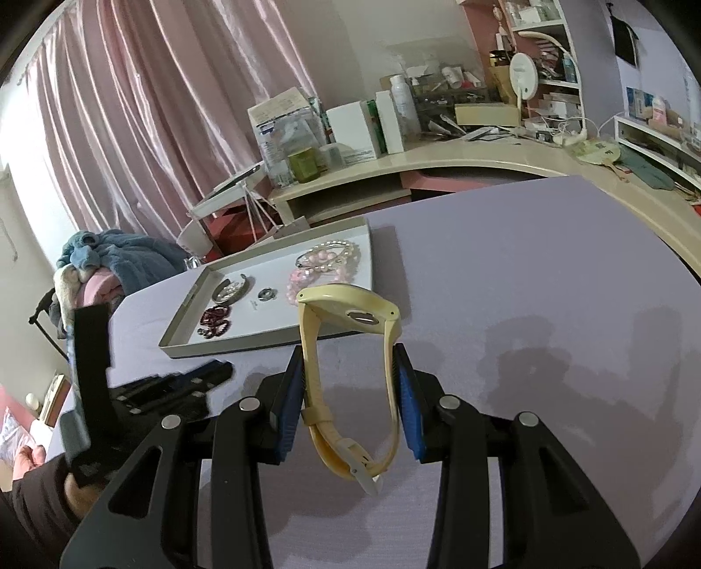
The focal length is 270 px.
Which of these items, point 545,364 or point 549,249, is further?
point 549,249

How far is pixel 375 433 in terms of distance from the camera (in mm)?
174

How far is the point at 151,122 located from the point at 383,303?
124.8cm

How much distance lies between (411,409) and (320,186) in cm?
70.5

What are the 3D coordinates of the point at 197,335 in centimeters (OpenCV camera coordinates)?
(-21.4, 7.1, 33.2)

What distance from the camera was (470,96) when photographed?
742 mm

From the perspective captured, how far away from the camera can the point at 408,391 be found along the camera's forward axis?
85mm

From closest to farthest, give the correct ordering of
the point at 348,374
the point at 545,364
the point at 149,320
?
the point at 545,364 → the point at 348,374 → the point at 149,320

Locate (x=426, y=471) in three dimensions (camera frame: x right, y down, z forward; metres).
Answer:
(0.050, 0.122, 0.141)

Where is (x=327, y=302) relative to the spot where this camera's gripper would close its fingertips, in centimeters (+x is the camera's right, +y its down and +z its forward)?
(-1.1, -2.8, -0.6)

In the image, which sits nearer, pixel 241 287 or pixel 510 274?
pixel 510 274

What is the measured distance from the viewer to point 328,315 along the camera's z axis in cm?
13.2

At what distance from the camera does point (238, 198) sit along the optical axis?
69.9cm

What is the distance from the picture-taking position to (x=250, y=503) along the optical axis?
0.133 ft

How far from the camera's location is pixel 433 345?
216 millimetres

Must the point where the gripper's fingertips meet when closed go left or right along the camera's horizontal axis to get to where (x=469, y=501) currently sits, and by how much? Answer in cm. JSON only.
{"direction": "right", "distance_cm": 2.5}

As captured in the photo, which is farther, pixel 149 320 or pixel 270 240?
pixel 270 240

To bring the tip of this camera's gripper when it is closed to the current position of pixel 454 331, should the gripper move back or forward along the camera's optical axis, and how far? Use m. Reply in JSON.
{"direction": "forward", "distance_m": 0.090}

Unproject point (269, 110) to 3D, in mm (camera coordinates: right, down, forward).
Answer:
(-270, -583, 739)

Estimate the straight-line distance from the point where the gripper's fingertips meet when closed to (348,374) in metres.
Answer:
0.100

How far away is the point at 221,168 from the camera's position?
1008 millimetres

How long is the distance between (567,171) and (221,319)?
69.4 centimetres

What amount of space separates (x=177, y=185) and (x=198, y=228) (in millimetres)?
460

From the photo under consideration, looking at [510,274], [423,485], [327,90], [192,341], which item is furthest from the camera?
[327,90]

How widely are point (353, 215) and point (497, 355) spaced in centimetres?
66.3

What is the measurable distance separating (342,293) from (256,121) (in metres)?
0.881

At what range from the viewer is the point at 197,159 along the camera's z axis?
37.09 inches
